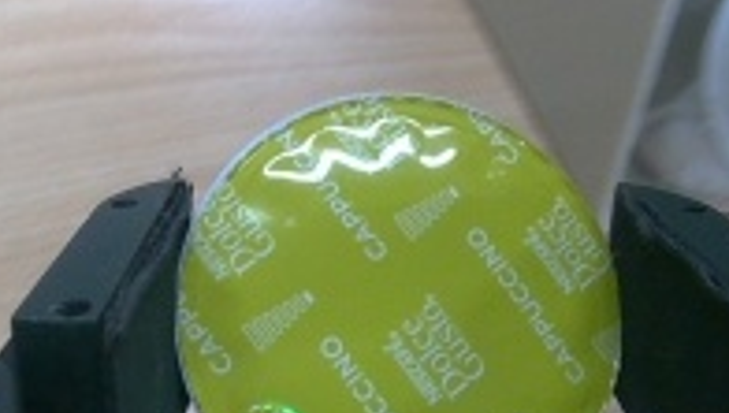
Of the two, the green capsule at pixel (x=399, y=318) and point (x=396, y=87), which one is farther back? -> Point (x=396, y=87)
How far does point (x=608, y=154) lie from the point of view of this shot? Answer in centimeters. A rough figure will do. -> 19 cm
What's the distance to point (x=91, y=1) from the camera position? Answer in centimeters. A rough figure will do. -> 24 cm
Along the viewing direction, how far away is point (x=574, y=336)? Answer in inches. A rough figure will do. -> 4 in
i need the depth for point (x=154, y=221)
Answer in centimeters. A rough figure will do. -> 9 cm
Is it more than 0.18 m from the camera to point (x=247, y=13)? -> Yes
